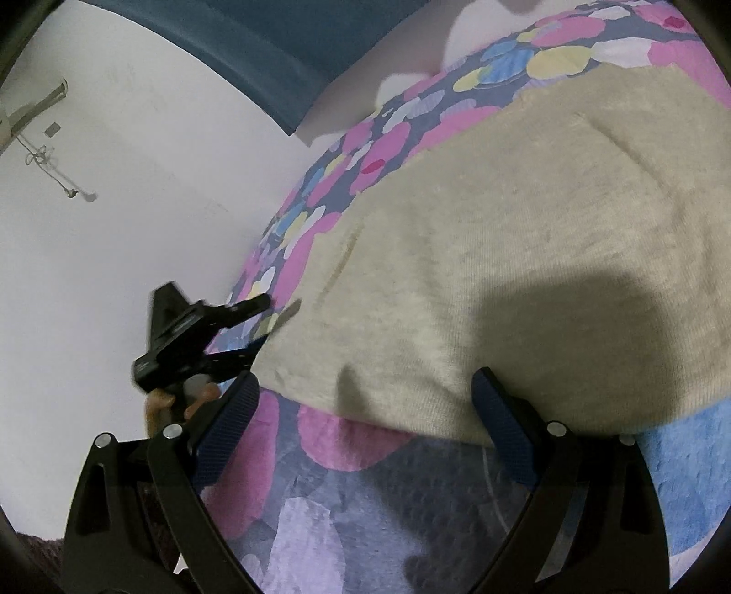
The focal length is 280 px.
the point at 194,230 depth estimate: 1.025 m.
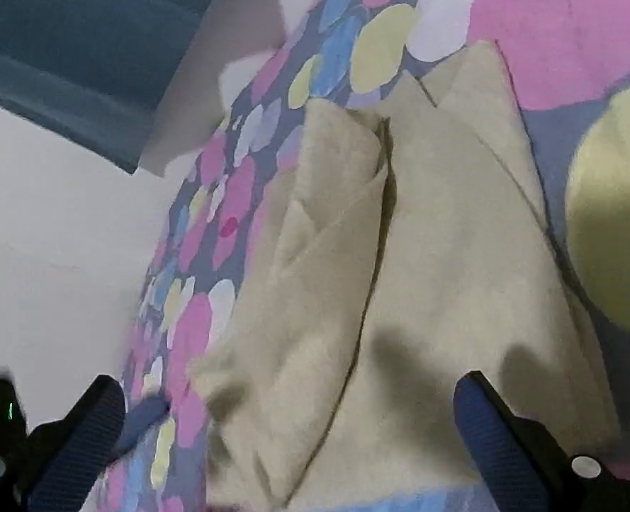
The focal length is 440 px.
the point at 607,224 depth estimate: 0.139 m.
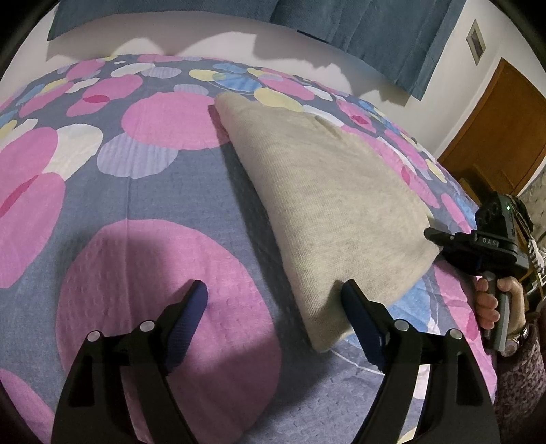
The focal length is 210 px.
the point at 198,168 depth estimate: 0.165 m.
